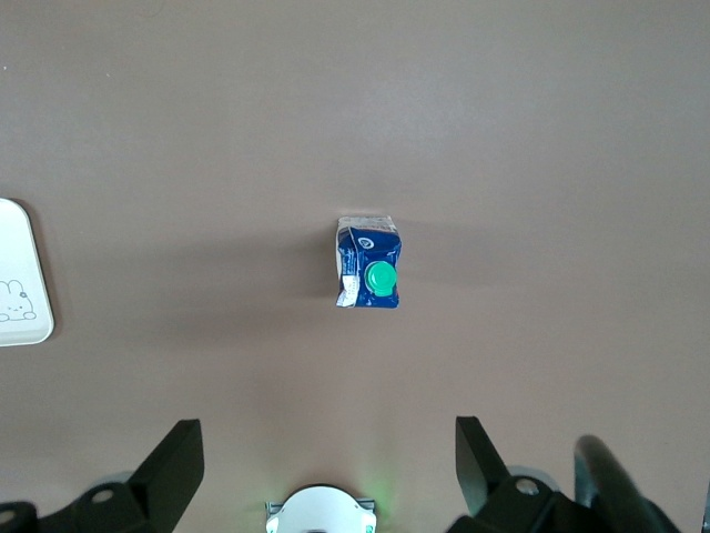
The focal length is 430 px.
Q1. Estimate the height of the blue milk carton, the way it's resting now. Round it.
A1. 19cm

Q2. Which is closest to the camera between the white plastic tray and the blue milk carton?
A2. the blue milk carton

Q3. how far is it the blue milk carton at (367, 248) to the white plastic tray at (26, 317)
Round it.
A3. 56cm

